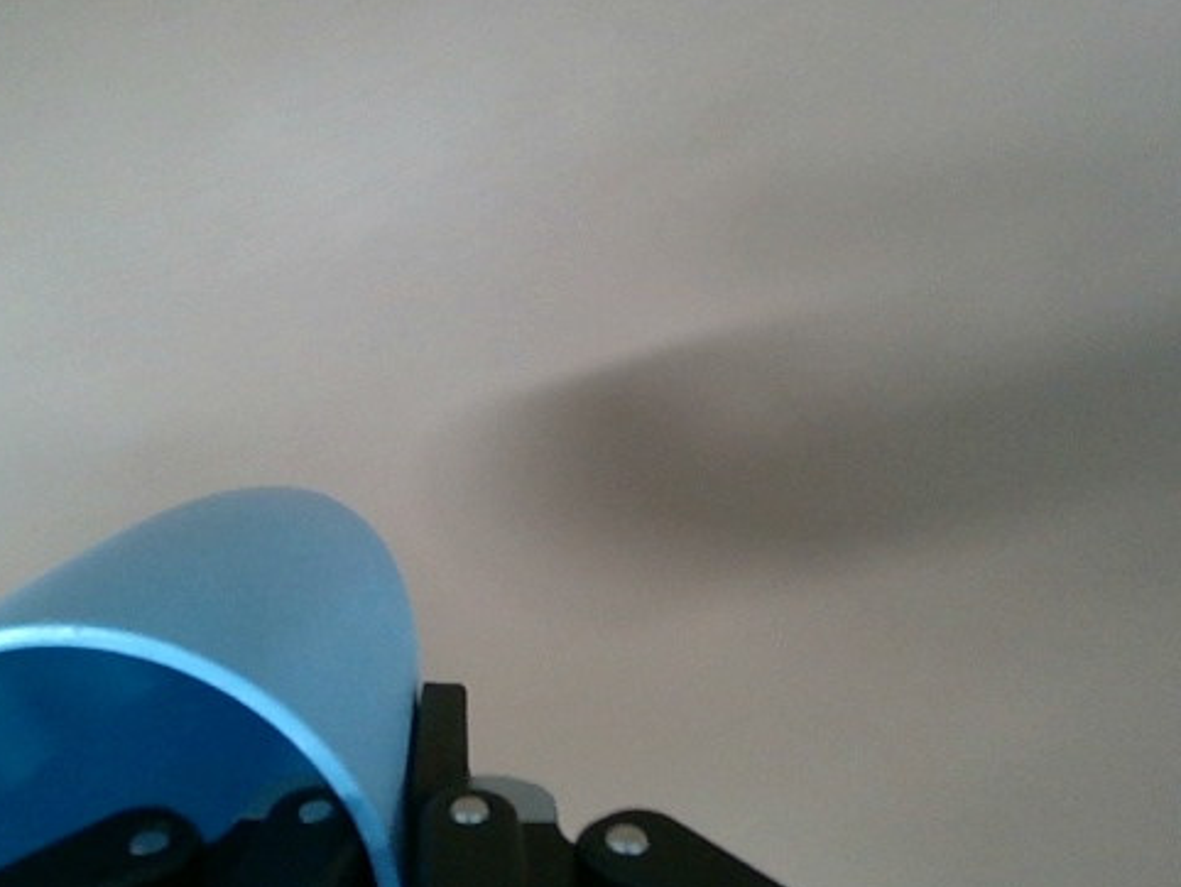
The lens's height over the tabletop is 29.9cm.
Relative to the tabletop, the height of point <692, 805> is 0.0cm.
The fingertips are 16.2cm off the tabletop.
